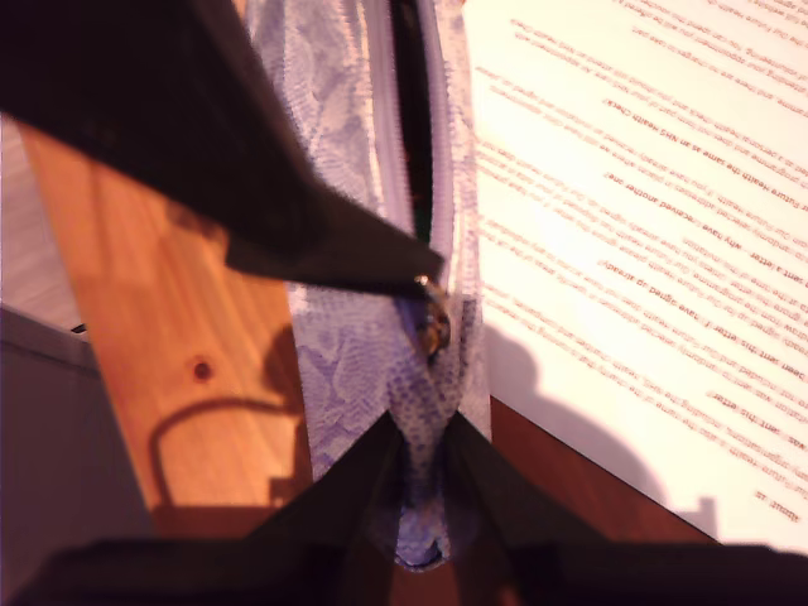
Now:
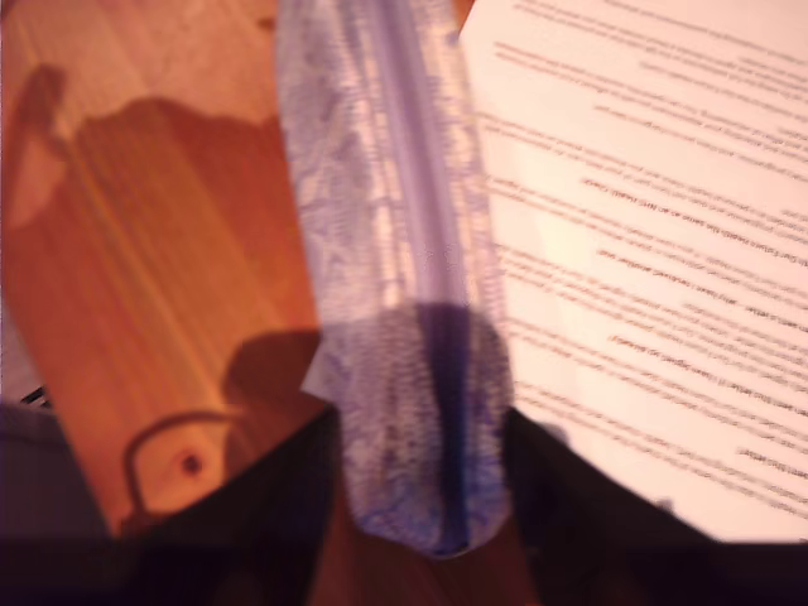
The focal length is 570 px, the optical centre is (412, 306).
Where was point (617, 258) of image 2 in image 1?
[625, 184]
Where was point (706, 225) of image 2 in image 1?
[726, 164]
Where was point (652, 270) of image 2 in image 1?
[658, 202]
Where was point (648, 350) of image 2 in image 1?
[636, 280]
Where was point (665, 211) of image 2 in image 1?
[687, 144]
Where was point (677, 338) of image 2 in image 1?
[670, 274]
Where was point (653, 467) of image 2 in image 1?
[617, 395]
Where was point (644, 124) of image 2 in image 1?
[682, 52]
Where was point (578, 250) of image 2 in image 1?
[586, 170]
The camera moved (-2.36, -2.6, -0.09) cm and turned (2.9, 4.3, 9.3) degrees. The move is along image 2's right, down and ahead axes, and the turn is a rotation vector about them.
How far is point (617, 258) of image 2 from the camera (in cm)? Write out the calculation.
Match in image 1: (625, 184)
Lens distortion: small
Corrected for the turn = (625, 184) rotated by (-2.9, -4.3, -9.3) degrees = (556, 188)
Parallax in y = 188 - 258 = -70 px
Pixels from centre = 188 - 306 = -118 px
Depth = (focal length * move down - pixels from centre * move ahead) / parallax = (570 * (-2.6) - (-118) * (-0.09)) / (-70) = (-1482 - 10.62) / (-70) = -1492.62 / (-70) = 21.3 cm
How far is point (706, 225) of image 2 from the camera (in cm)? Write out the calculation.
Match in image 1: (726, 164)
Lens distortion: small
Corrected for the turn = (726, 164) rotated by (-2.9, -4.3, -9.3) degrees = (646, 156)
Parallax in y = 156 - 225 = -69 px
Pixels from centre = 156 - 306 = -150 px
Depth = (focal length * move down - pixels from centre * move ahead) / parallax = (570 * (-2.6) - (-150) * (-0.09)) / (-69) = (-1482 - 13.5) / (-69) = -1495.5 / (-69) = 21.7 cm
